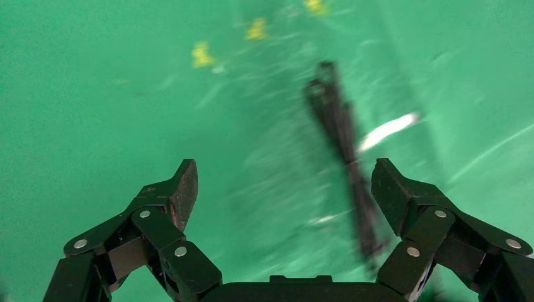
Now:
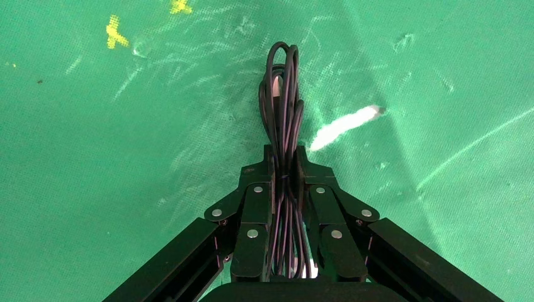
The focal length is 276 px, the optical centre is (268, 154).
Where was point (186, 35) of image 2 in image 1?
[258, 56]
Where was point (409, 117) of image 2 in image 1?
[443, 124]
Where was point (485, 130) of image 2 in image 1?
[508, 134]
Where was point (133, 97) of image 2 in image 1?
[214, 107]
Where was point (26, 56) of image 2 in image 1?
[129, 74]
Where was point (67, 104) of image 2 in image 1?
[161, 113]
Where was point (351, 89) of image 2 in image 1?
[394, 100]
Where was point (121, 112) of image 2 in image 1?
[204, 119]
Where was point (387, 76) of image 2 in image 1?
[424, 89]
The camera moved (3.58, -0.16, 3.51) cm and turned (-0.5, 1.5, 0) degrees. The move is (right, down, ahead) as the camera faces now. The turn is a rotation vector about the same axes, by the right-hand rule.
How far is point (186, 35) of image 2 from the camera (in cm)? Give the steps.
Match in image 1: (258, 56)
Lens distortion: small
Without the rotation = (258, 56) rotated by (0.5, -1.5, 0) degrees = (251, 53)
Disparity in x = 251 − 186 = 65 px
Pixels from centre = 251 − 268 = -17 px
Depth = (focal length × move right − pixels from centre × move ahead) / disparity = (276 × 3.58 − (-17) × 3.51) / 65 = (988.08 − (-59.67)) / 65 = 1047.75 / 65 = 16.1 cm
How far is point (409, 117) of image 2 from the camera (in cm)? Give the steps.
Match in image 1: (443, 124)
Lens distortion: small
Without the rotation = (443, 124) rotated by (0.5, -1.5, 0) degrees = (433, 122)
Disparity in x = 433 − 409 = 24 px
Pixels from centre = 433 − 268 = 165 px
Depth = (focal length × move right − pixels from centre × move ahead) / disparity = (276 × 3.58 − 165 × 3.51) / 24 = (988.08 − 579.15) / 24 = 408.93 / 24 = 17.0 cm
